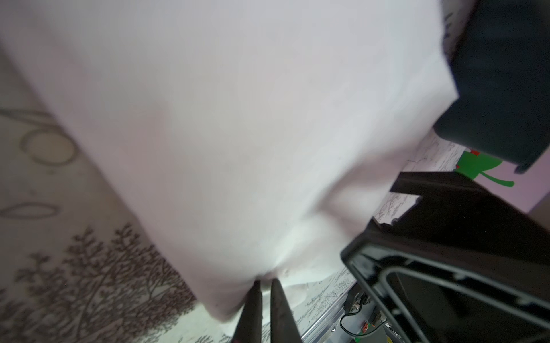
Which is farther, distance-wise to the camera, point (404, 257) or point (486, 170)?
point (486, 170)

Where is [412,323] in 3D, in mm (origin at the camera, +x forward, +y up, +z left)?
(73, -51, -55)

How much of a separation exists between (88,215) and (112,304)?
33 millimetres

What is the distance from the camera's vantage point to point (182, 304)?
8.1 cm

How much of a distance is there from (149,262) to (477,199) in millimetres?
157

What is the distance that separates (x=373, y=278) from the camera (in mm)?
72

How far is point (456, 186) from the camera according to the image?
3.93 inches

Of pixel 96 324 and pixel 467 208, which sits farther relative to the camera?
pixel 467 208

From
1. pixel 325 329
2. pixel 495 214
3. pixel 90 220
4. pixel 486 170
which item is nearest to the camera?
pixel 90 220

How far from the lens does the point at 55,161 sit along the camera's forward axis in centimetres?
4.0

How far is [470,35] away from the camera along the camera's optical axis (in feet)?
0.42

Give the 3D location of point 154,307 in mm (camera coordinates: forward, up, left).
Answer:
(73, -45, 42)

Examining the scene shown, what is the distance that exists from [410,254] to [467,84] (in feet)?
0.48

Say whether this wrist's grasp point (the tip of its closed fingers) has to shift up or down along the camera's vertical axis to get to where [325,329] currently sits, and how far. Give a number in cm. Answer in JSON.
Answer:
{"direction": "down", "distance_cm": 15.6}

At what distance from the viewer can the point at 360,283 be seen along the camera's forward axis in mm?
74

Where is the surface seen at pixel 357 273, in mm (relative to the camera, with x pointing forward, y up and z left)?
(72, -33, -34)

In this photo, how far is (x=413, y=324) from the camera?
0.239 feet

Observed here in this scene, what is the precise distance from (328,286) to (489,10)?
231 mm

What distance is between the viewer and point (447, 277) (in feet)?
0.20

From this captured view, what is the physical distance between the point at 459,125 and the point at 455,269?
14.3 cm

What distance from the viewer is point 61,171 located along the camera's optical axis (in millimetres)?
41

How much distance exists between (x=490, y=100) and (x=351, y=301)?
0.27m

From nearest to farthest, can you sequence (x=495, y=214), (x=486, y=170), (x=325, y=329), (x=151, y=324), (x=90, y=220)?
(x=90, y=220) < (x=151, y=324) < (x=495, y=214) < (x=325, y=329) < (x=486, y=170)

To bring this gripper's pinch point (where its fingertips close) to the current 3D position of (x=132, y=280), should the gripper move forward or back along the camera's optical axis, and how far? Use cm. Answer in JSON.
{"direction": "back", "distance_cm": 3.2}

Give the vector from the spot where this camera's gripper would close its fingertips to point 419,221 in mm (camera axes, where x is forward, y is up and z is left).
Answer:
(19, 28, -91)

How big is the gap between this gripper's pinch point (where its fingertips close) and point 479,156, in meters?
0.57

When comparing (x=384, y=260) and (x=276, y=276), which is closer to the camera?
(x=384, y=260)
